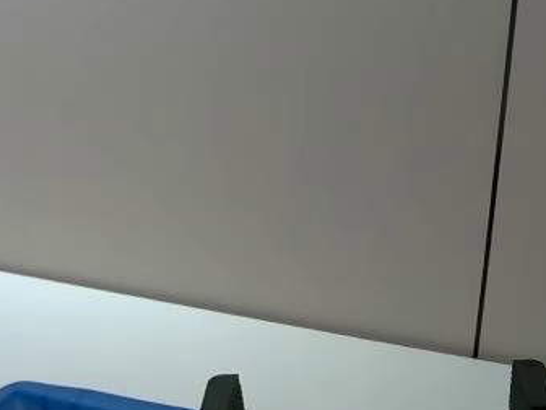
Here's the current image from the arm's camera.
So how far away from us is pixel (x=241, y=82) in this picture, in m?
0.558
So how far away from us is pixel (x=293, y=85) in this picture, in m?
0.537
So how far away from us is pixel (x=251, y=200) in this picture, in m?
0.594
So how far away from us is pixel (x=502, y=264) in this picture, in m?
0.509
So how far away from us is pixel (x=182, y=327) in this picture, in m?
0.619
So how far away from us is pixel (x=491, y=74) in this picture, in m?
0.464
